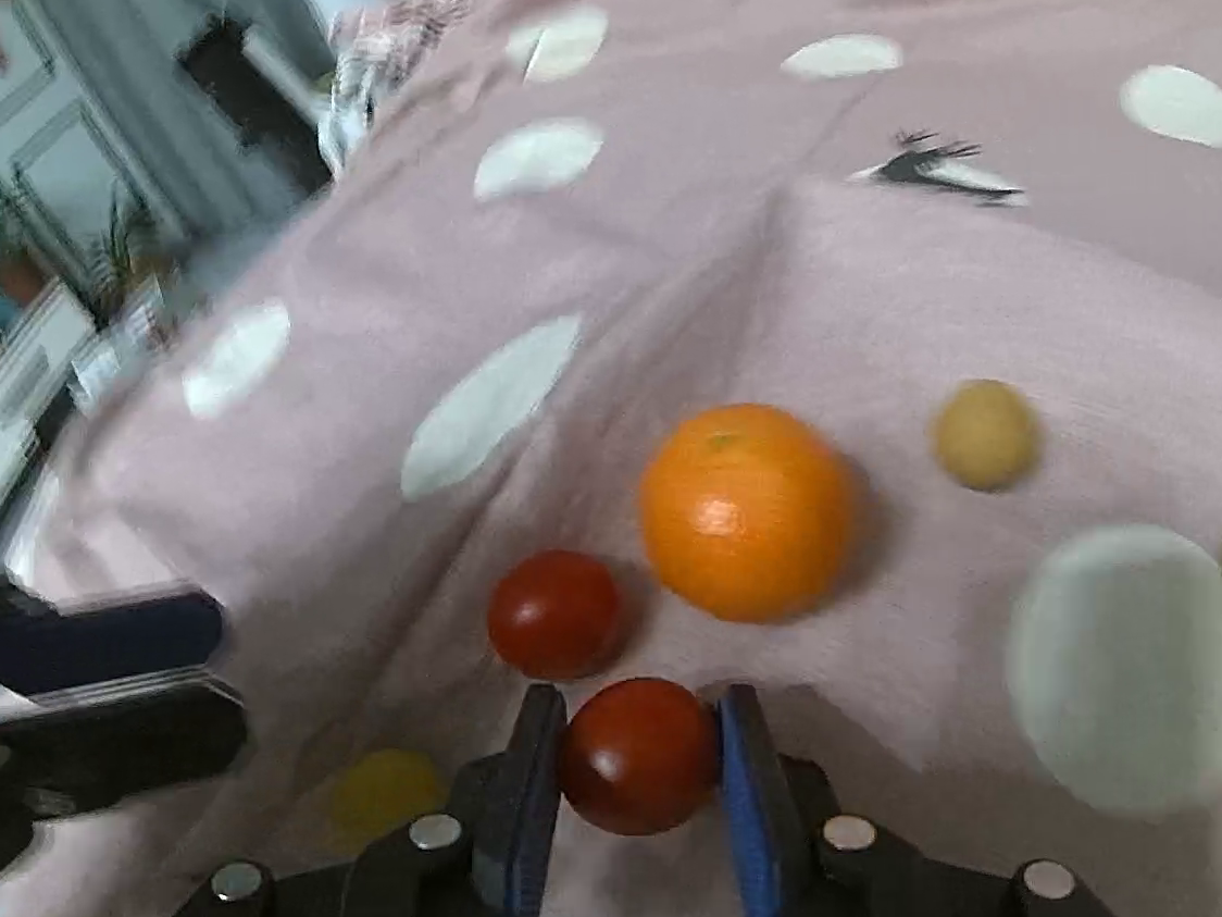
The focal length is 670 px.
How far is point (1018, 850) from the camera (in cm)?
10.7
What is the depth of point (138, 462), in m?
0.270
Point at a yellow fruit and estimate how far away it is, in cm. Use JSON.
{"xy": [382, 791], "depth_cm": 13.1}
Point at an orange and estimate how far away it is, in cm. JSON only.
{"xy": [747, 510], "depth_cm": 12.5}
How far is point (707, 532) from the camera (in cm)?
12.8
